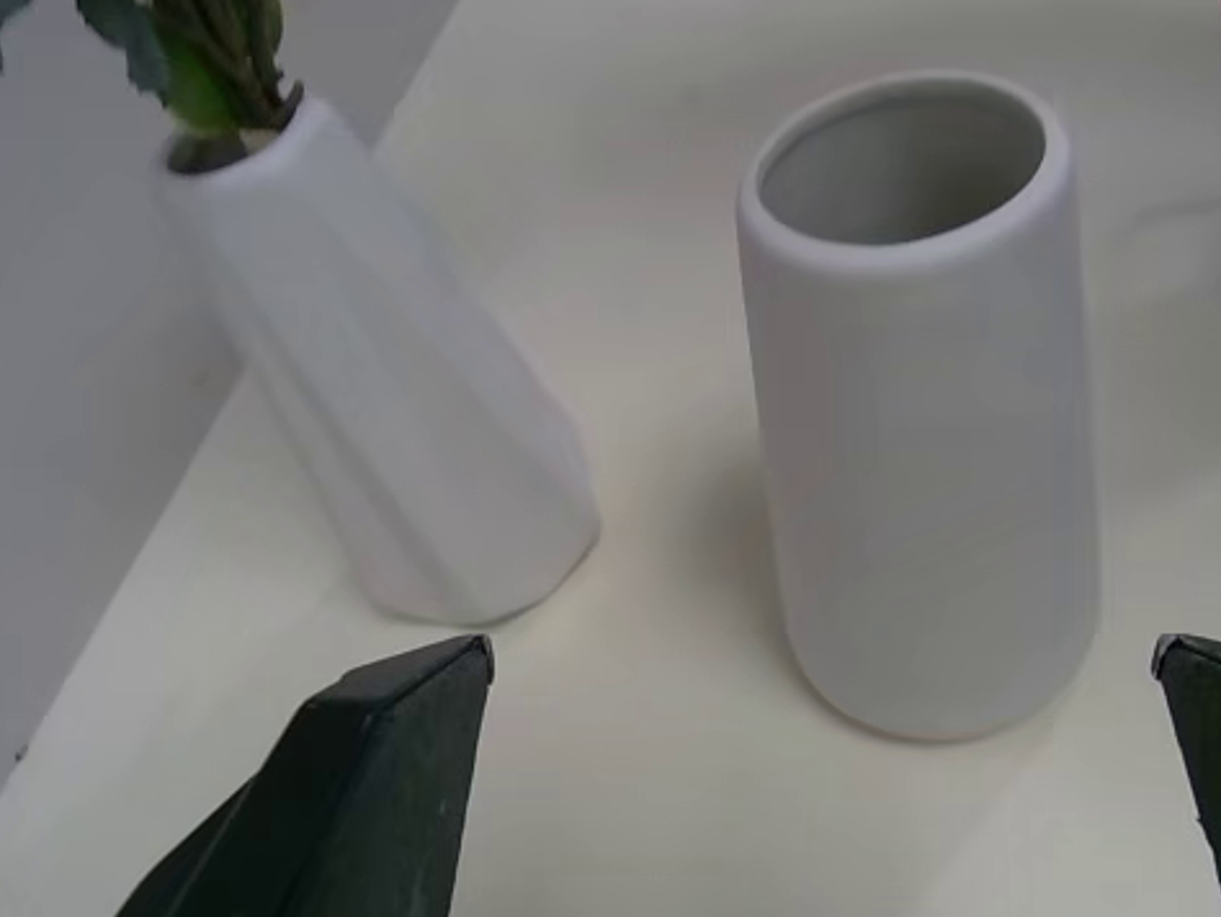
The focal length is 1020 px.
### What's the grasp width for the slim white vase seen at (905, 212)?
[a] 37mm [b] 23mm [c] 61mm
[c]

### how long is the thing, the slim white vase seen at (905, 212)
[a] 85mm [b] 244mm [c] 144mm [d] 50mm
[c]

